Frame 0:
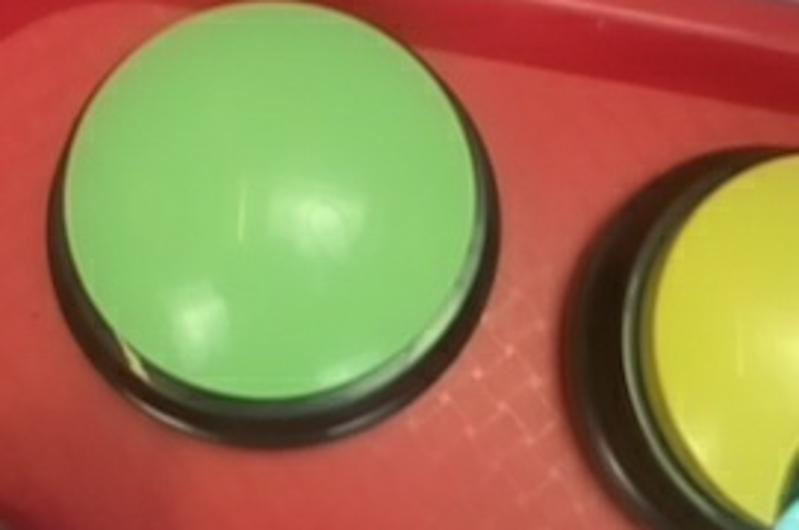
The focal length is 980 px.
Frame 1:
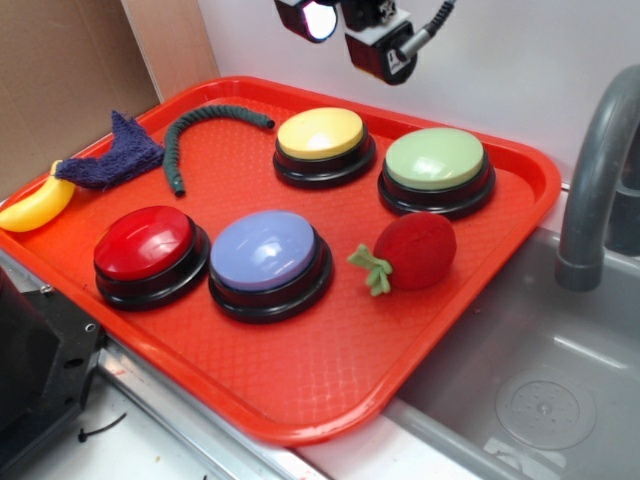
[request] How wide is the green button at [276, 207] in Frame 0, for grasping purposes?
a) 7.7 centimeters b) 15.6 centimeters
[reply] a
